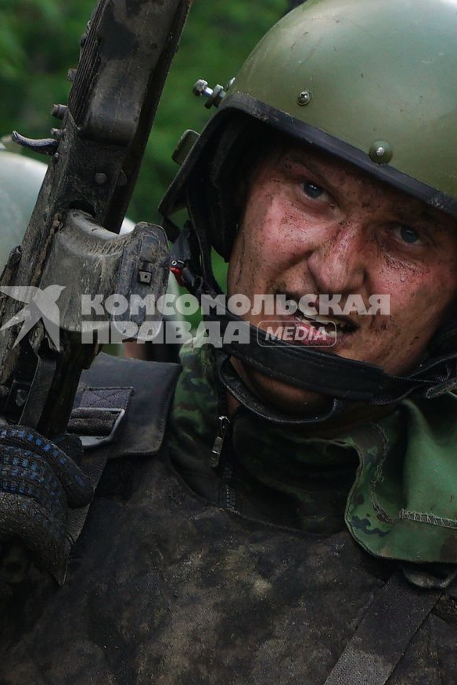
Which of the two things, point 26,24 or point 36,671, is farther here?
point 26,24

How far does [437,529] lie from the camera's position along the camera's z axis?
538 cm

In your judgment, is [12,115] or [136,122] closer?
[136,122]

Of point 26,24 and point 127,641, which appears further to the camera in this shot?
point 26,24

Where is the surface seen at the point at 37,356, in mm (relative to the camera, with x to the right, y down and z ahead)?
(-291, 22, 5228)

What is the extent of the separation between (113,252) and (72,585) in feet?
2.63

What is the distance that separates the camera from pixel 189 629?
17.5 ft

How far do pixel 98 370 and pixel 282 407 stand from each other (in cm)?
45

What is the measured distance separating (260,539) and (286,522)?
0.55ft

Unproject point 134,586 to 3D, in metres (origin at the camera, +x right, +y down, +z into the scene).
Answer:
(-0.15, 0.38, 5.40)

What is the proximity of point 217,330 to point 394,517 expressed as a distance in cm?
51

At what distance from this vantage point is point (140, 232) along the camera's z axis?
471 cm

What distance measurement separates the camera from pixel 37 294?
5.19 m

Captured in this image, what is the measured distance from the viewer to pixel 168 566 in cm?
545

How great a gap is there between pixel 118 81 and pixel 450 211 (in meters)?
0.79

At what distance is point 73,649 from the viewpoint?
17.4ft

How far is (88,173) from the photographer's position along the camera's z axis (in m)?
5.14

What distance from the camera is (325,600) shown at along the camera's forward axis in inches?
212

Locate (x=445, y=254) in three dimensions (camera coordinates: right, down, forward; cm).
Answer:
(37, -15, 582)

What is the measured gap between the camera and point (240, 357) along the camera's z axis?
563 cm

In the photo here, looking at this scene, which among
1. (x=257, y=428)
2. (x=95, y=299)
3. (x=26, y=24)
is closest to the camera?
(x=95, y=299)

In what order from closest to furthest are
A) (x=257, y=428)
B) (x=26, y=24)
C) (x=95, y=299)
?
(x=95, y=299) → (x=257, y=428) → (x=26, y=24)

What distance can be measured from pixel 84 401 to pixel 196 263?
1.33 ft
